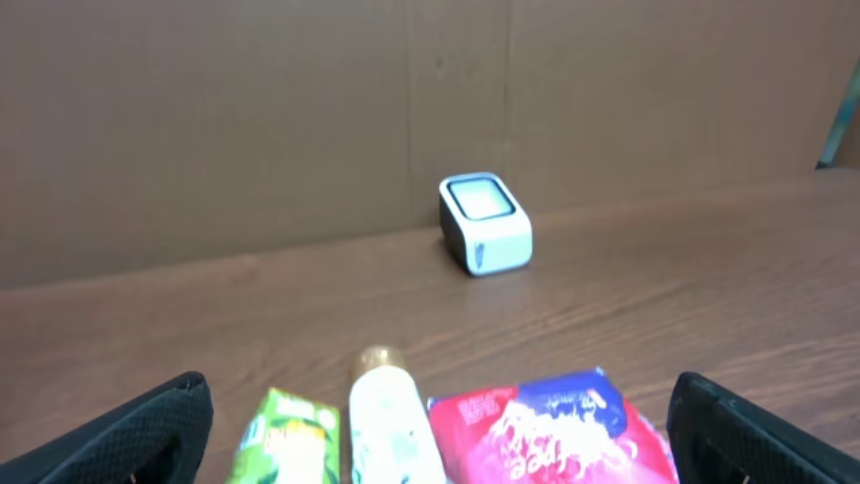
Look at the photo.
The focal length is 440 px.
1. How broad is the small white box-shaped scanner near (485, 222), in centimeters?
10.5 cm wide.
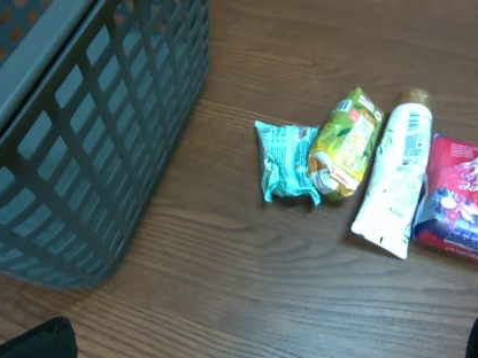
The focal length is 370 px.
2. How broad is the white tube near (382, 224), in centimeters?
5.7 cm wide.
